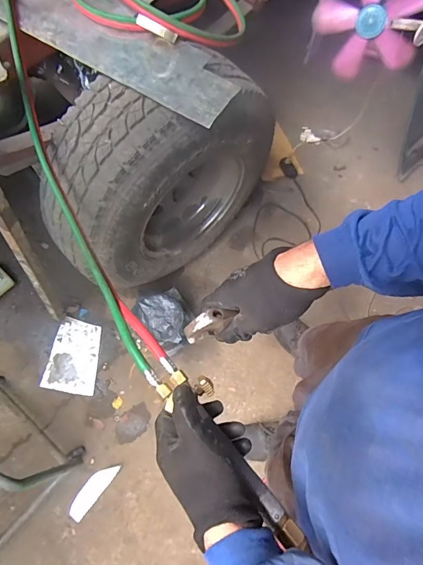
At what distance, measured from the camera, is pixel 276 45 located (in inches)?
61.14

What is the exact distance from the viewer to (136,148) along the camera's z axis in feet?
2.722

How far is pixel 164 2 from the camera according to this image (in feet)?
3.214

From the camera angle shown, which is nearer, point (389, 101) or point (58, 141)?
point (58, 141)

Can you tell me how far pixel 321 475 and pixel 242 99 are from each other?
869 millimetres

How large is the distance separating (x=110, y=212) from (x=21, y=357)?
82.7cm

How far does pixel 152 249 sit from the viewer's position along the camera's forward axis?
4.017 feet

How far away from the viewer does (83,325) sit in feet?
4.723

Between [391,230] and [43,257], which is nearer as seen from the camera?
[391,230]

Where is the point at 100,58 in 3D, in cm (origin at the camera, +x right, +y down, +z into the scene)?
(-24.8, -49.8, 85.1)

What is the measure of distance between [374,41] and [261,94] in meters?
0.394

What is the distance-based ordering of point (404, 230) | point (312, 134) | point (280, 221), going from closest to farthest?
point (404, 230) < point (280, 221) < point (312, 134)

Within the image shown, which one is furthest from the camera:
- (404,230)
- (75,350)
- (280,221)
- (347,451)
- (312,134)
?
(312,134)

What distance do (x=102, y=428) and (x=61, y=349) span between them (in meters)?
0.324

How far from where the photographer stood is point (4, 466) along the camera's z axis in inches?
50.85

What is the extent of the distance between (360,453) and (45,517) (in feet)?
4.266

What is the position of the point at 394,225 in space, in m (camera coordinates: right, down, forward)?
(0.173, -0.054, 0.361)

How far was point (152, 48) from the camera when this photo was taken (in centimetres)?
86.0

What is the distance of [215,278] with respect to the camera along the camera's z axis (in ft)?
5.089

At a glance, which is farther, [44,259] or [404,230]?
[44,259]

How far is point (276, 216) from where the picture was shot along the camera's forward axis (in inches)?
62.42

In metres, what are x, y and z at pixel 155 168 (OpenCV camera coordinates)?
(-0.127, -0.259, 0.870)

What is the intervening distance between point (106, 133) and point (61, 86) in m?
0.617
